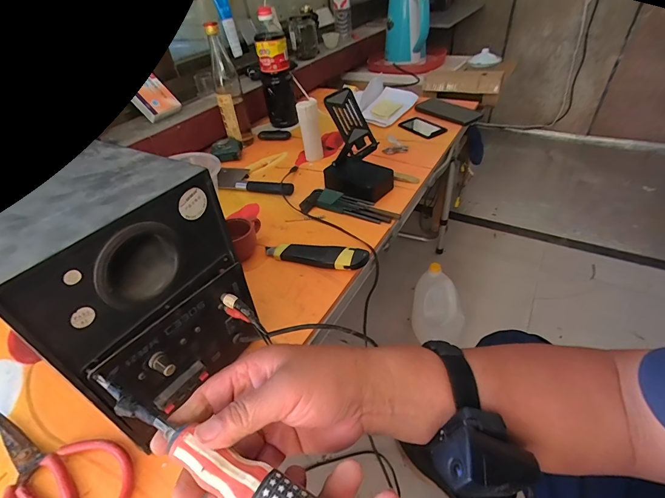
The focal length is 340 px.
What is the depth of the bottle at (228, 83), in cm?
79.4
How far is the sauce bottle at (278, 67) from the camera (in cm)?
87.3
